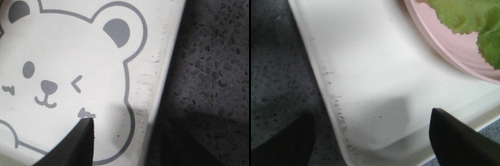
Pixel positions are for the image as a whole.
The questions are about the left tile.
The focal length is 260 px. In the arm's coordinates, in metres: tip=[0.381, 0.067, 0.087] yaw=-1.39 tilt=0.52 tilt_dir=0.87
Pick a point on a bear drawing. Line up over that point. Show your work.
Bear drawing: at (51, 75)
Where the gripper would land: (134, 133)
Offset right in the image ≈ -0.049 m
Offset up in the image ≈ 0.028 m
Image right, in the arm's axes = (cos(yaw), sin(yaw)) = (cos(-1.39), sin(-1.39)) = (0.180, -0.984)
Image up, in the arm's axes = (-sin(yaw), cos(yaw)) = (0.984, 0.180)
Move = offset right × image right + offset up × image up = -0.049 × (0.180, -0.984) + 0.028 × (0.984, 0.180) = (0.019, 0.053) m
New position = tip + move = (0.381, 0.067) + (0.019, 0.053) = (0.400, 0.120) m
Distance to move = √(0.019² + 0.053²) = 0.056 m
Already lined up (within 0.02 m)? 0.056 ≥ 0.02, so no
